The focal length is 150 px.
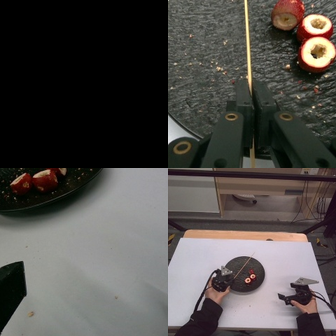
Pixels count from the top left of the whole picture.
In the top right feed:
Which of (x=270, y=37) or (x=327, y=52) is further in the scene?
(x=270, y=37)

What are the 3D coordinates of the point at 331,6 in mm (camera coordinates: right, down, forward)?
(86, -85, 176)

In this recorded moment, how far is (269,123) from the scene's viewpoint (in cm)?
7.7

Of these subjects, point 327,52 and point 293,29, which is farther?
point 293,29

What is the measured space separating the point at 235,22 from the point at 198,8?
0.043 m

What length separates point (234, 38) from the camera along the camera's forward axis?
152mm

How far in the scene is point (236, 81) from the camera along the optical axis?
0.425 feet

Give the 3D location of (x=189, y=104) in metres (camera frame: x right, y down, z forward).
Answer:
(-0.046, 0.015, 0.106)

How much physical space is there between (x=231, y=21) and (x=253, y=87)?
0.322 feet

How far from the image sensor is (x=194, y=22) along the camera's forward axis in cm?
14.9

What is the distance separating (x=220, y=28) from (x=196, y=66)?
0.053m

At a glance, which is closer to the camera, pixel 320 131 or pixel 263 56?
pixel 320 131

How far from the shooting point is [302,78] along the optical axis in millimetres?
140

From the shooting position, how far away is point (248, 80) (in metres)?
0.120

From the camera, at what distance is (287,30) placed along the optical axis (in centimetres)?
16.6

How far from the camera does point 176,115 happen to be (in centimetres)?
9.7

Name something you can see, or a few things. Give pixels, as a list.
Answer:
- skewer (248, 44)

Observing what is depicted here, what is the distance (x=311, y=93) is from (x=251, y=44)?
0.071 metres
